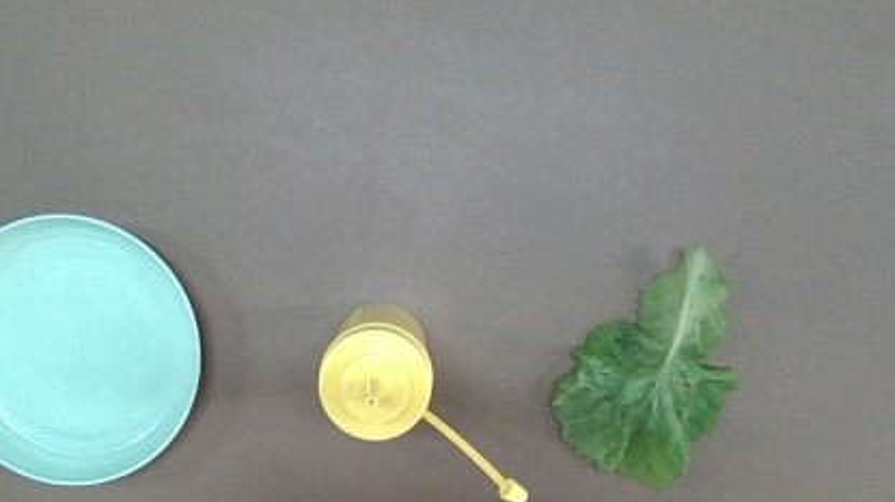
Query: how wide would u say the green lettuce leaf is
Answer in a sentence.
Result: The span of the green lettuce leaf from edge to edge is 11 centimetres.
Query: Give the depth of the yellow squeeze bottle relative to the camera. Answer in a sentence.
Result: Looking through the camera, the yellow squeeze bottle is about 44 centimetres away.
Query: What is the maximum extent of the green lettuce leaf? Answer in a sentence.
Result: From one end to the other, the green lettuce leaf is roughly 16 centimetres.
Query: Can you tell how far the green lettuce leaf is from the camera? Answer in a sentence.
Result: The green lettuce leaf appears at a camera distance of 59 centimetres.
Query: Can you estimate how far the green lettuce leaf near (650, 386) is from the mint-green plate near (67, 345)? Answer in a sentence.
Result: The 3D distance between the mint-green plate and the green lettuce leaf comes to 42 centimetres.
